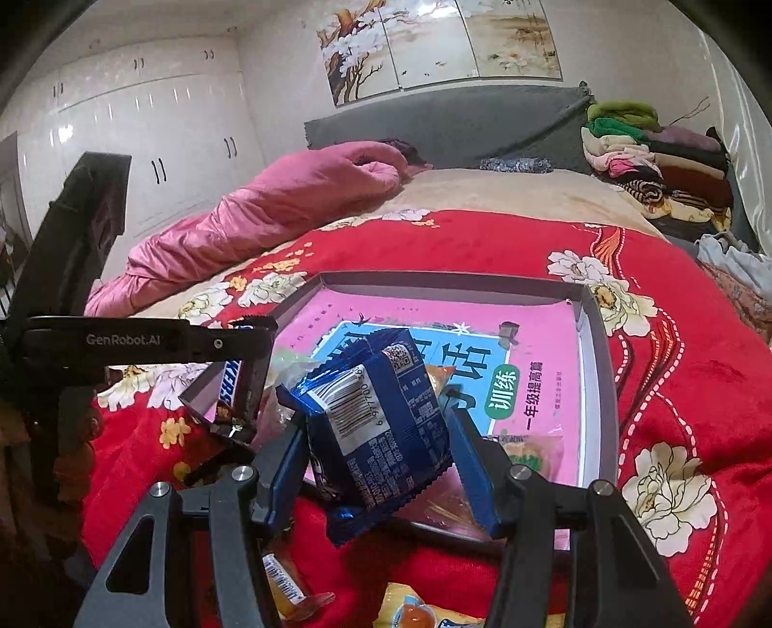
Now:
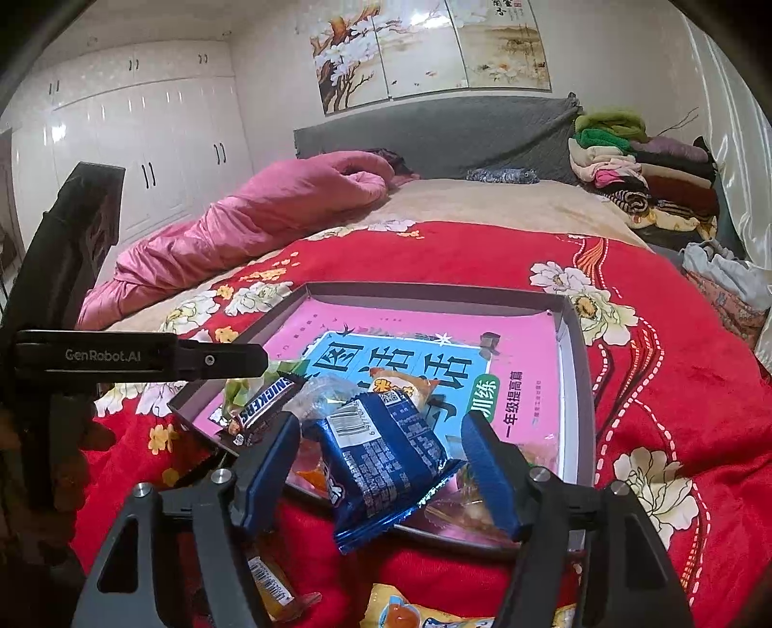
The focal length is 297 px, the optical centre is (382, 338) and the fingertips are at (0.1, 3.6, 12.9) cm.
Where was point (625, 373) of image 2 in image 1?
[646, 365]
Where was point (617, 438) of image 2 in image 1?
[639, 432]
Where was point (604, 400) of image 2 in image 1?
[625, 393]
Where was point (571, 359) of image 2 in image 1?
[591, 349]
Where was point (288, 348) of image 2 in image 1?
[303, 338]
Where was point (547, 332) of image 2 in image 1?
[567, 321]
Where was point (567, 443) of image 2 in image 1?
[588, 436]
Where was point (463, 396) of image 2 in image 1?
[482, 387]
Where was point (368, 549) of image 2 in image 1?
[385, 546]
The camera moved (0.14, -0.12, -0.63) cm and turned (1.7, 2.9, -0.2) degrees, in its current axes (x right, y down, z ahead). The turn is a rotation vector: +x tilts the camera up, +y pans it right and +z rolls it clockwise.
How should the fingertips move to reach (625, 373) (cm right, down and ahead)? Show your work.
In image 1: (646, 365)
Lens distortion: too large to triangulate
Depth ≈ 16.4 cm
Right of the camera ≈ 18.0 cm
Down from the camera ≈ 2.6 cm
Offset = (right, down, depth) − fingertips = (18.0, 2.6, 16.4) − (0.1, 3.6, 12.9) = (17.9, -1.0, 3.5) cm
If I closed now, would that point be between the fingertips? no
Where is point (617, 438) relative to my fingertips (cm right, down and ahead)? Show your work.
In image 1: (639, 432)
Lens distortion: too large to triangulate
Depth ≈ 13.0 cm
Right of the camera ≈ 14.3 cm
Down from the camera ≈ 6.1 cm
Offset = (right, down, depth) − fingertips = (14.3, 6.1, 13.0) − (0.1, 3.6, 12.9) = (14.2, 2.5, 0.1) cm
If I closed now, would that point be between the fingertips? no
